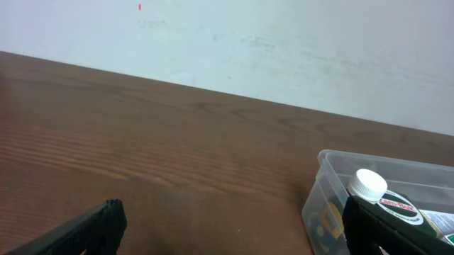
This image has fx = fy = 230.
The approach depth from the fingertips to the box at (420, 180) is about 178 mm.
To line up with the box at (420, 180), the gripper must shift right.
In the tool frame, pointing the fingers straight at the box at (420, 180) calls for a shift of 262 mm right and 129 mm down.
